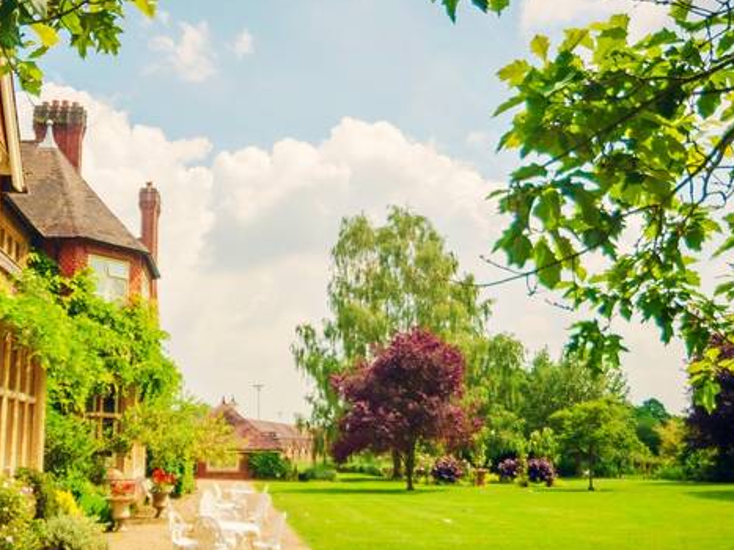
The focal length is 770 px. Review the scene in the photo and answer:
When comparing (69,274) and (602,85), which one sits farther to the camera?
(69,274)

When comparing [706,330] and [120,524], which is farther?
[120,524]

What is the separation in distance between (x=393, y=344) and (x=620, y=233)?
29.7m

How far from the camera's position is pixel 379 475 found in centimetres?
5000

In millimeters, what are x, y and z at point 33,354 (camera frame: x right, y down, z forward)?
(-5313, 1266, 11513)

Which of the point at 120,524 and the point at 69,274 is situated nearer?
the point at 120,524

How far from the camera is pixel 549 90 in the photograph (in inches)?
150

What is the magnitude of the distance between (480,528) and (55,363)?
10375 mm

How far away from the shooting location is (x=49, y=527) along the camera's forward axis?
11.2 meters

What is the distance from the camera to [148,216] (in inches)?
1098

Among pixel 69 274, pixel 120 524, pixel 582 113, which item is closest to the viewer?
pixel 582 113

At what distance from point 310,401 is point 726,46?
3602 cm

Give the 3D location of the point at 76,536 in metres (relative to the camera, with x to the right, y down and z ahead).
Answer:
(-4.59, 4.15, 11.37)

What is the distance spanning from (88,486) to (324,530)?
5394 millimetres

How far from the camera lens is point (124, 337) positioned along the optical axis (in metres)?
19.1

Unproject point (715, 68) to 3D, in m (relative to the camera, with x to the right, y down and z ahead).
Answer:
(1.47, -0.88, 3.64)

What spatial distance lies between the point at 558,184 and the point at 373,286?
118ft

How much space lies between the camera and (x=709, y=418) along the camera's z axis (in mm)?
42018

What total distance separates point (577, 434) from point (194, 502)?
2218 cm

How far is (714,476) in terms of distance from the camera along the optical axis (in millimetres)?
42390

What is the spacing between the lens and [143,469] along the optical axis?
969 inches

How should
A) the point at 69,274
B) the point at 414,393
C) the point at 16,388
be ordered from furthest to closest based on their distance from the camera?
the point at 414,393, the point at 69,274, the point at 16,388

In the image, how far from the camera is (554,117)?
372 cm
